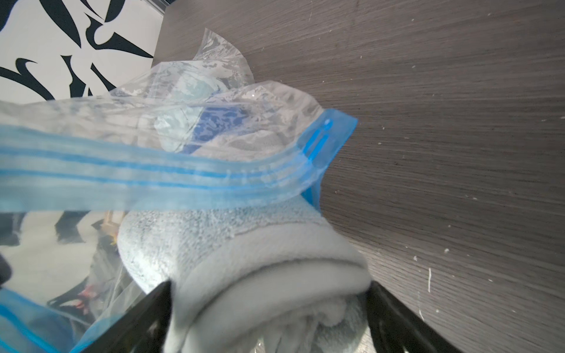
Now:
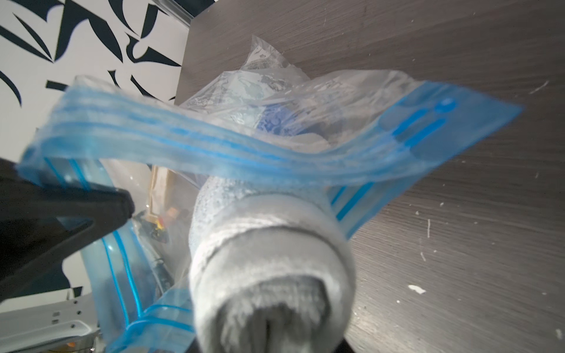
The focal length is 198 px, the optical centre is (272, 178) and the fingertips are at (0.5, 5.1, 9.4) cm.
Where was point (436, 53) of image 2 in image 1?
[441, 61]
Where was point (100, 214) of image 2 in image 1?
out of view
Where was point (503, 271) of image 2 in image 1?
[528, 350]
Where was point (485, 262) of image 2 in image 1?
[504, 335]
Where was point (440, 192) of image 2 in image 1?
[445, 235]
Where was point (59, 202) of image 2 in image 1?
out of view
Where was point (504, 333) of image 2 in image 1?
out of view
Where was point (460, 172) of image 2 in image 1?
[469, 212]
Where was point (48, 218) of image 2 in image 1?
out of view
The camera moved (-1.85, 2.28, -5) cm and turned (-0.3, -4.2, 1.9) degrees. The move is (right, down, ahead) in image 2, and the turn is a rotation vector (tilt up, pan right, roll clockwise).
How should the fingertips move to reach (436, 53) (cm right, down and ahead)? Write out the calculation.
Same point in image 1: (441, 61)
Lens distortion: small
Without the rotation = (441, 61) rotated by (0.3, 4.2, -1.9) degrees = (464, 45)
Parallax in x = 464 − 436 = 28 px
Pixels from centre = 464 − 272 = 192 px
Depth = (focal length × move right − pixels from centre × move ahead) / parallax = (198 × (-1.85) − 192 × (-5)) / 28 = (-366.3 − (-960)) / 28 = 593.7 / 28 = 21.2 cm
Right of the camera ≈ 17.7 cm
Down from the camera ≈ -12.5 cm
Offset = (right, down, depth) − fingertips = (17.7, -12.5, 21.2) − (0.5, 5.1, 9.4) = (17.2, -17.6, 11.8) cm
Between the fingers? no
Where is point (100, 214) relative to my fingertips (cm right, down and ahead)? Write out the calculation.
Same point in image 1: out of view, so can't triangulate
Estimated depth ≈ 9.8 cm
Right of the camera = (x − centre x) × depth / focal length = (100 − 272) × 9.8 / 198 = -8.5 cm
Down from the camera = (y − centre y) × depth / focal length = (214 − 178) × 9.8 / 198 = 1.8 cm
Offset = (right, down, depth) − fingertips = (-8.5, 1.8, 9.8) − (0.5, 5.1, 9.4) = (-9.0, -3.3, 0.4) cm
Between the fingers? no
